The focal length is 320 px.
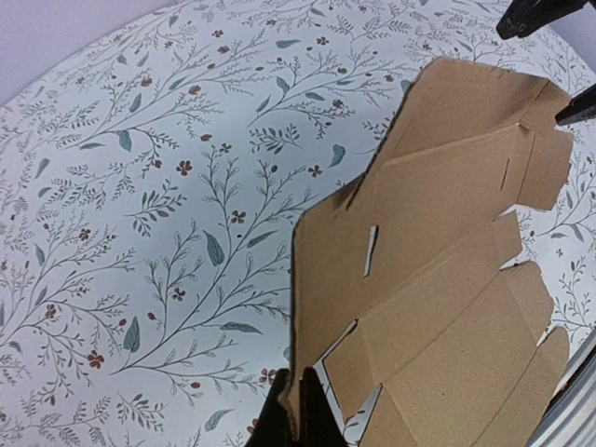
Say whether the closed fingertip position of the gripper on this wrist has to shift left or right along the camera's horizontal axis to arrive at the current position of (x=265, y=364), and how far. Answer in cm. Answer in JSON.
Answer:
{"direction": "left", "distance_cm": 2.4}

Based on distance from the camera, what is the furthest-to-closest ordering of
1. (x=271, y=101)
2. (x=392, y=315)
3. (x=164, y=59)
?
(x=164, y=59)
(x=271, y=101)
(x=392, y=315)

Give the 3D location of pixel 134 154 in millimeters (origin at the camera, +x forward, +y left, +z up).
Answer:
(311, 174, 70)

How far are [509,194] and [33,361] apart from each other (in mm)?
512

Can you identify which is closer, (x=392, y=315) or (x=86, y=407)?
(x=392, y=315)

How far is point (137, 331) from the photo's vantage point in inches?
9.77

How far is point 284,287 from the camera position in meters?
0.26

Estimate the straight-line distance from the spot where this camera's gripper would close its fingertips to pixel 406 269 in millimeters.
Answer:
111

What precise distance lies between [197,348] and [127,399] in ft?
0.29

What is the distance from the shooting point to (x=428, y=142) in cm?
12.7

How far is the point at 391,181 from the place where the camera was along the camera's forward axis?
12.5 cm

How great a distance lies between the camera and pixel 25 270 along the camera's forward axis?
0.27 m

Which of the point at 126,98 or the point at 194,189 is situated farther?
the point at 126,98

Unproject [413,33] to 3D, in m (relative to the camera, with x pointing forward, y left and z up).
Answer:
(0.372, -0.167, 0.260)

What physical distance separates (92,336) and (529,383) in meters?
0.40

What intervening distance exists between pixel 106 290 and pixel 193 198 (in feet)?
0.40

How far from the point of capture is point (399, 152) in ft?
0.38

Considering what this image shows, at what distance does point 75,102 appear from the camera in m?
0.34

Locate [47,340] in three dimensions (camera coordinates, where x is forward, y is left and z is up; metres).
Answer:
(0.242, 0.254, -0.125)

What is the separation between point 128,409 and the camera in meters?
0.22

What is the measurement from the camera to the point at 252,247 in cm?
27.3

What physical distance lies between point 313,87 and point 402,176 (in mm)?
244

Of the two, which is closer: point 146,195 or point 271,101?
point 146,195

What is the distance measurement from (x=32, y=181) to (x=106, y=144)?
122mm

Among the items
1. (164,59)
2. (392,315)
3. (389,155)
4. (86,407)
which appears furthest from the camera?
(164,59)

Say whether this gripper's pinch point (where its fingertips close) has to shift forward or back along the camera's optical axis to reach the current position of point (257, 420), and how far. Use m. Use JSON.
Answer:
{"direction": "back", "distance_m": 0.026}

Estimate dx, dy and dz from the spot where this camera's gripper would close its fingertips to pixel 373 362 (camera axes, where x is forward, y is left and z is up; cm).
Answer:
(8.6, -4.8, -3.6)
